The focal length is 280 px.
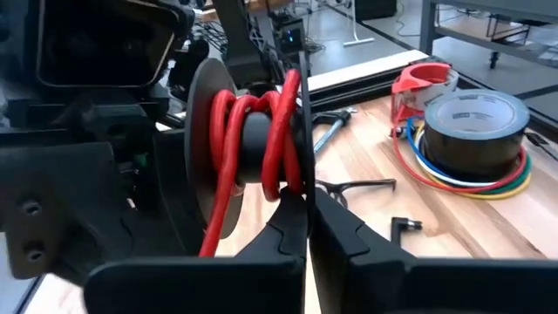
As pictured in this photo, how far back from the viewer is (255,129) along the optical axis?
0.110 m

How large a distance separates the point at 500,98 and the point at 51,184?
444 mm

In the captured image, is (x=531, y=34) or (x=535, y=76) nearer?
(x=531, y=34)

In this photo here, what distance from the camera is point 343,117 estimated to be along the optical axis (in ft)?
1.677

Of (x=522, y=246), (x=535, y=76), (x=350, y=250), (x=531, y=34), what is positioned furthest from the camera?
(x=535, y=76)

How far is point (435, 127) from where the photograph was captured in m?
0.346

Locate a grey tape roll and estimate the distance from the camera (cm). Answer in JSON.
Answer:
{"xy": [475, 131], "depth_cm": 34.0}

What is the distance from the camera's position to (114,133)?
12.0 cm

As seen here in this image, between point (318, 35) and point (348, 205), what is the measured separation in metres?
3.630

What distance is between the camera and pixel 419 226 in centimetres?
31.5

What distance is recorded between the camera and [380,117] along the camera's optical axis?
0.514 metres

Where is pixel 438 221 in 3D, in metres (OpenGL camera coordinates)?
(0.186, -0.077, -0.324)

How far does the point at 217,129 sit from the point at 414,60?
2.031ft

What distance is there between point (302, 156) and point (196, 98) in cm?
4.4

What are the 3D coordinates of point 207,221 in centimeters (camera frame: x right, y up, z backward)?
(-2.5, -2.4, -10.2)

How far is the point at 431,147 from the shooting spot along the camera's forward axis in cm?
36.8

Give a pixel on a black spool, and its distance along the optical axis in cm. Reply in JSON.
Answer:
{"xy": [248, 139], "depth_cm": 10.9}

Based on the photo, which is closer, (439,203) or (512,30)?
(439,203)

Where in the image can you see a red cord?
(228, 131)

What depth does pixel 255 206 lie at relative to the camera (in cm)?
40.9
